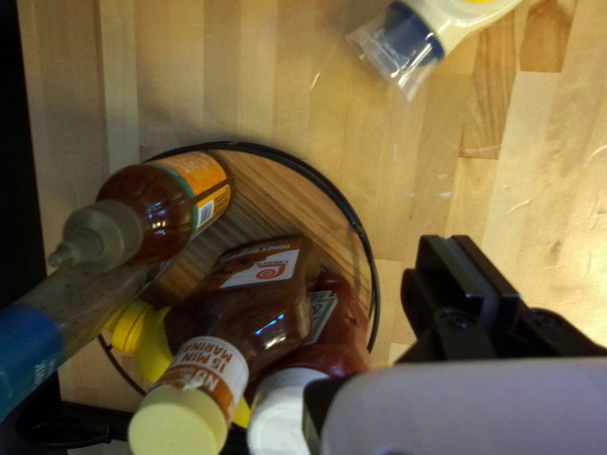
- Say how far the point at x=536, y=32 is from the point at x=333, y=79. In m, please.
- 0.138 m
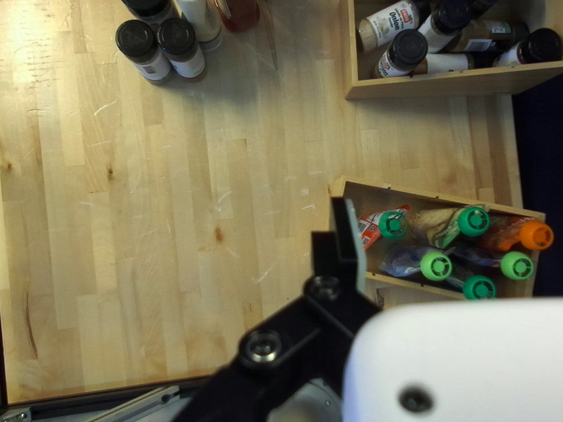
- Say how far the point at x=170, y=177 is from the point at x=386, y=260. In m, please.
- 0.332 m
